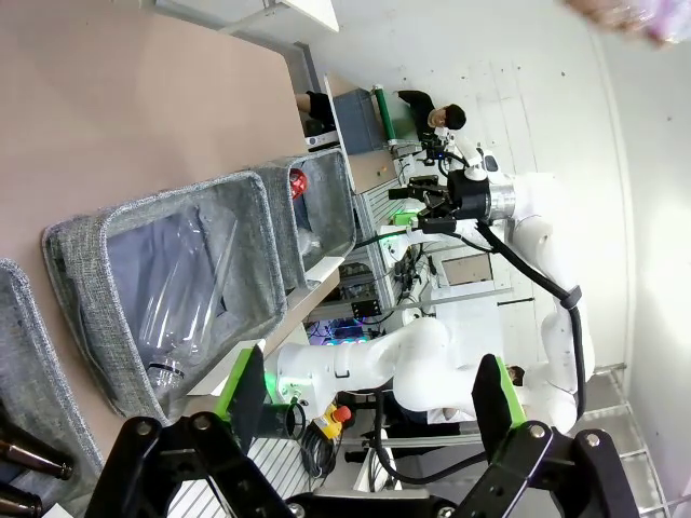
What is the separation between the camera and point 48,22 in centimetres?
30.1

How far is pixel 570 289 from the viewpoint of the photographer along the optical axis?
0.636 metres

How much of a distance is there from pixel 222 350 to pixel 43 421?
0.278 metres

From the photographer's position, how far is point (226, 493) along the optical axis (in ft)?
0.250

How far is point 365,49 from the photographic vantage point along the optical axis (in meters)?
3.016

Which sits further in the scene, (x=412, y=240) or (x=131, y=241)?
(x=412, y=240)

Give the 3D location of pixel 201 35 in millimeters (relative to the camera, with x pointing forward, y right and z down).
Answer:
(586, -258, -412)

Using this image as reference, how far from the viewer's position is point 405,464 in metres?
3.025

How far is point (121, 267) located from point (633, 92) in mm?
3267

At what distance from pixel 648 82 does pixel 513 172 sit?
4.631 feet

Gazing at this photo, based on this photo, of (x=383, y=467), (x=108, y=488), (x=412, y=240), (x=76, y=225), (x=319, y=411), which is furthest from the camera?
(x=412, y=240)

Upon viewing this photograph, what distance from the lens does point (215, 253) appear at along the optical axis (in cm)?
55.7

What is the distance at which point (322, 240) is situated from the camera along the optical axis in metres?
0.892

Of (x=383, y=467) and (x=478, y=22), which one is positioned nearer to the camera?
(x=383, y=467)

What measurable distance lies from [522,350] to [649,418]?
1.519 m

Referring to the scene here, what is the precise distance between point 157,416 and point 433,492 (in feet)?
10.323

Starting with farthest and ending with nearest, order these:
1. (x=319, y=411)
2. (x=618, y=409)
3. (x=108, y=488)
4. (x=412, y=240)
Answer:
(x=618, y=409) > (x=412, y=240) > (x=319, y=411) > (x=108, y=488)

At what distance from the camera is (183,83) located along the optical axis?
0.541 meters

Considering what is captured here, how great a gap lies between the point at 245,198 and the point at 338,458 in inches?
35.29

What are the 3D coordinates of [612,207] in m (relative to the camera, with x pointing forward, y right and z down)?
(2.852, 2.342, -0.499)

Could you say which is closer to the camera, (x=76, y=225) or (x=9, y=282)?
(x=9, y=282)

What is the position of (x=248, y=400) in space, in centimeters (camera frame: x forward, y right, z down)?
(12.5, -3.3, 4.6)

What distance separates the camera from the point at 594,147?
107.14 inches
